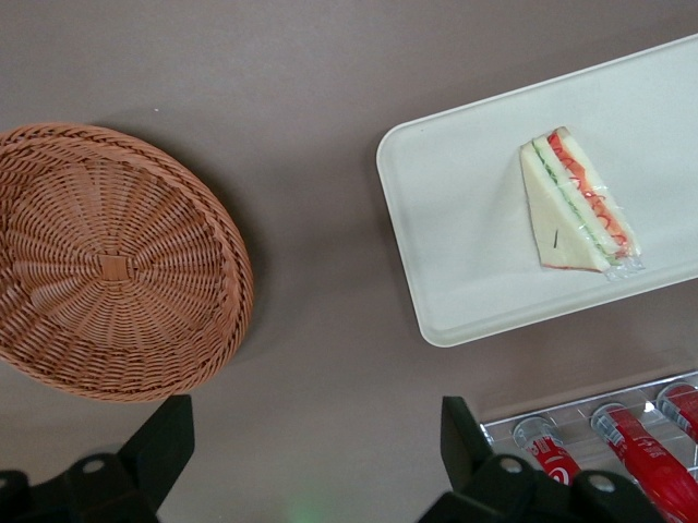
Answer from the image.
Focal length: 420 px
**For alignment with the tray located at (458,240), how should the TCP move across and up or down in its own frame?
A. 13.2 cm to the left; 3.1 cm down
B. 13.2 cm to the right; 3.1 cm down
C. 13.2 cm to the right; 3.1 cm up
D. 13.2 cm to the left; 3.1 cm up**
C.

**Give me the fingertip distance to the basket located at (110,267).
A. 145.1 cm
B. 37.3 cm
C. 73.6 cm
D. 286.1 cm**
B.

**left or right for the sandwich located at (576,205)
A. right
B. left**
A.

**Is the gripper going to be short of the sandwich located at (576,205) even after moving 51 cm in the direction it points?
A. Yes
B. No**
B.

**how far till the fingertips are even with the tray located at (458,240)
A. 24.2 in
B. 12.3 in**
B.

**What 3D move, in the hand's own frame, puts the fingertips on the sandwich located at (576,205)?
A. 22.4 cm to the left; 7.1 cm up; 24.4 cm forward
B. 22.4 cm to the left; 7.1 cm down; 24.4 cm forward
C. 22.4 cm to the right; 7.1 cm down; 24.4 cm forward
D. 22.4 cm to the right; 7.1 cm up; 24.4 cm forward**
D.

